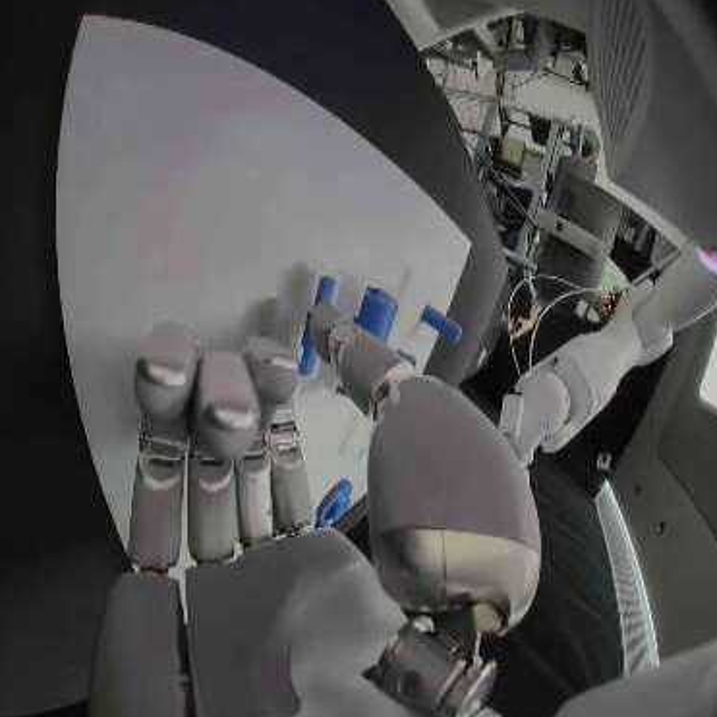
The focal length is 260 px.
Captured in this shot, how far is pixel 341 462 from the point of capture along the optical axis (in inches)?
11.56

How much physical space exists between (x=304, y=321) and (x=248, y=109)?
95 millimetres

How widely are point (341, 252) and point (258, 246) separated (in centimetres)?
5.5

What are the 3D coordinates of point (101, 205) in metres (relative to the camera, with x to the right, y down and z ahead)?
(-0.081, -0.043, 0.052)

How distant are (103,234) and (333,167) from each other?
0.11 metres

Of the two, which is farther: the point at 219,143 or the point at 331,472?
the point at 331,472

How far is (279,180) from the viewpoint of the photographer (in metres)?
0.10

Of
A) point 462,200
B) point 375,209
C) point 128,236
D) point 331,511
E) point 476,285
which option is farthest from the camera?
point 476,285

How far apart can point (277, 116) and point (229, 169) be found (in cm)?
2.8

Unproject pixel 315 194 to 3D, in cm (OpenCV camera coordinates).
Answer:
(-1.9, -6.6, 11.9)

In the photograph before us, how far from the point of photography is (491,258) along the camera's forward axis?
0.46 m

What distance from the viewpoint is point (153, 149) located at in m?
0.06

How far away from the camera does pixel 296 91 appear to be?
8.8cm

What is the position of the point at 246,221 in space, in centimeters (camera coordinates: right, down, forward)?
(-4.6, -4.8, 9.8)

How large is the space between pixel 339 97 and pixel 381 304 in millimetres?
95

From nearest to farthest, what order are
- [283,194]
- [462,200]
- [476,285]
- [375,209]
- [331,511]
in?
[283,194] → [375,209] → [462,200] → [331,511] → [476,285]

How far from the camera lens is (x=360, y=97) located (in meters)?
0.11

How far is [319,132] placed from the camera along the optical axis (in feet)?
0.35

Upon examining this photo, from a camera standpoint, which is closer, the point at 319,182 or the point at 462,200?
the point at 319,182

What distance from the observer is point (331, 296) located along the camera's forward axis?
0.453 feet

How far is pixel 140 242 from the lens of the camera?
0.07 meters

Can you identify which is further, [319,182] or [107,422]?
[319,182]

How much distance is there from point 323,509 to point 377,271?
0.24 meters
